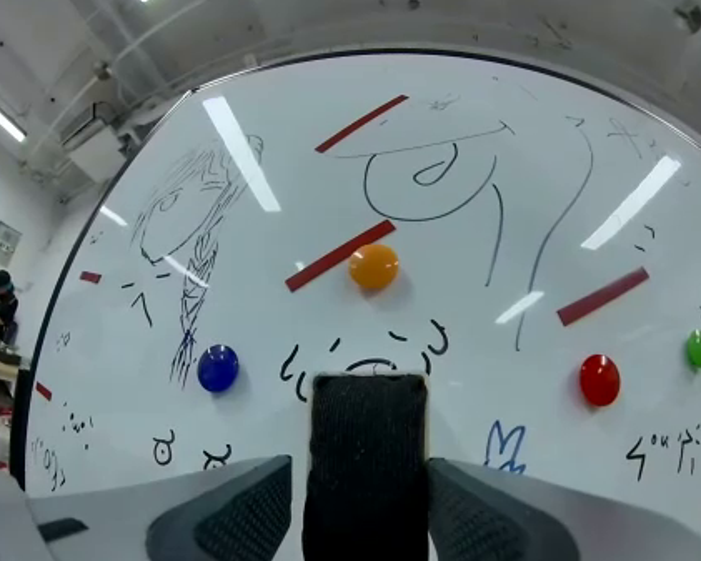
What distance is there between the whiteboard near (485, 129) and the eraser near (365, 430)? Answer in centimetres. Approximately 27.4 centimetres
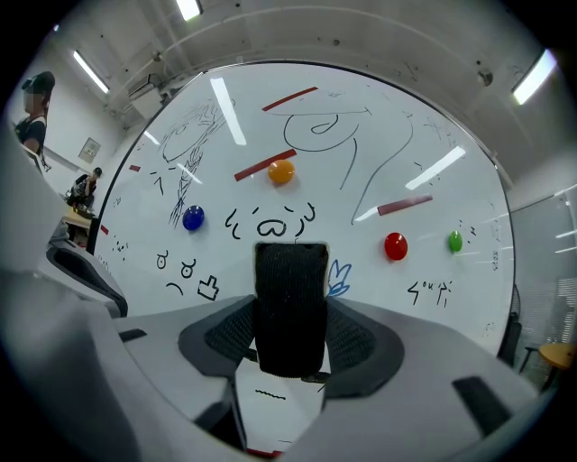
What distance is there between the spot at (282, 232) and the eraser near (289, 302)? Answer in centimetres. Approximately 6.7 centimetres
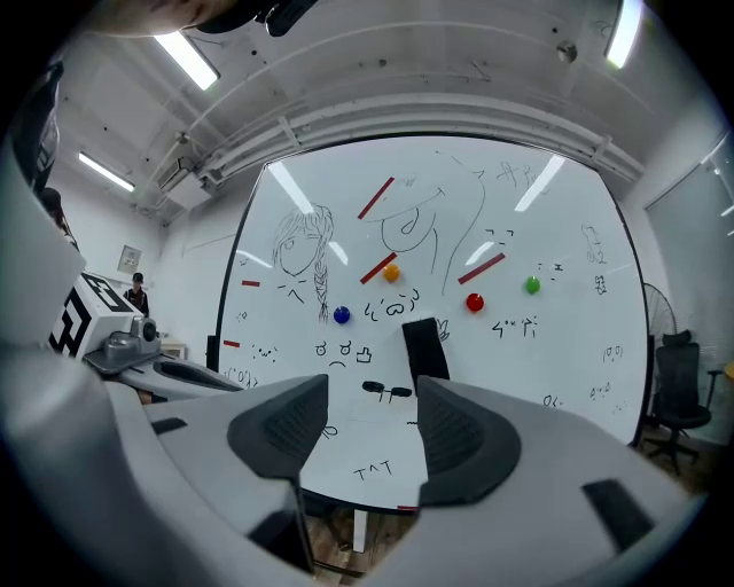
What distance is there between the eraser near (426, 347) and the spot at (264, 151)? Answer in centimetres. Approximately 225.3 centimetres
